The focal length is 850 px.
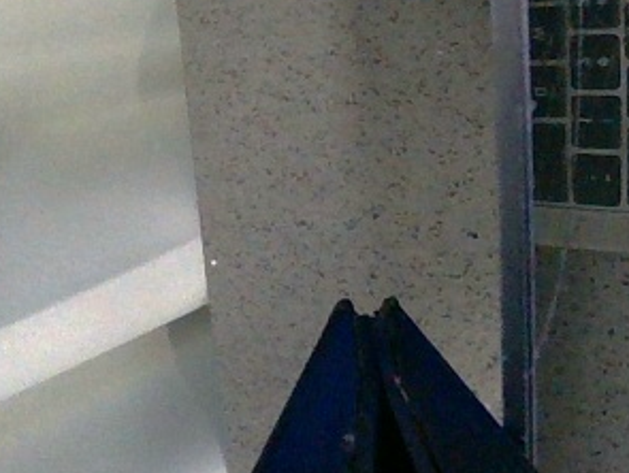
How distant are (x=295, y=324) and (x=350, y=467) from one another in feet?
1.044

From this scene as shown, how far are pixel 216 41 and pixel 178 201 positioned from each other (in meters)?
0.082

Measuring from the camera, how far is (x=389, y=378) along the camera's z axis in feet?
0.282

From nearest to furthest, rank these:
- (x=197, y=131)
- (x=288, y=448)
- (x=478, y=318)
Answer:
(x=288, y=448) < (x=478, y=318) < (x=197, y=131)

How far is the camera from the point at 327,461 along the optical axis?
0.074 metres

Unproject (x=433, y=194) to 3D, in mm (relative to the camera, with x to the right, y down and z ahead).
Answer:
(45, -16, 328)

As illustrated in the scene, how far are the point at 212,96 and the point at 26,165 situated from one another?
0.289ft

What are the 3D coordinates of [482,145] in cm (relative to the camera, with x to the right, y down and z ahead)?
(6.1, -3.3, 31.0)

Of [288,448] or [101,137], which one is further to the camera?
[101,137]

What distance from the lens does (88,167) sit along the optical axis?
391 millimetres

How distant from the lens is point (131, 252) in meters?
0.381

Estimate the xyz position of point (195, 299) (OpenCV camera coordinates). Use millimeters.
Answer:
(-59, 30, 422)

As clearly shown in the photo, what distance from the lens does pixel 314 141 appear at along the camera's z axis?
1.169 ft

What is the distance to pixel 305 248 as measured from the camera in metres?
0.375

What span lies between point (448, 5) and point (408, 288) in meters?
0.113

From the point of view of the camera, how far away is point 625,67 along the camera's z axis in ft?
0.872

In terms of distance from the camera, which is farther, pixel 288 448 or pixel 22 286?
pixel 22 286

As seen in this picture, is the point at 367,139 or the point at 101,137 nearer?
the point at 367,139

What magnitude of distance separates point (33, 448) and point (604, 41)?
0.289 meters

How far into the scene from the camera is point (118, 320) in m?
0.380

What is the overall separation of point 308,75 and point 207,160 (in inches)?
2.95

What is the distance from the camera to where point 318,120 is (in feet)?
1.157

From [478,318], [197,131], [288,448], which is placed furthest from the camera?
[197,131]
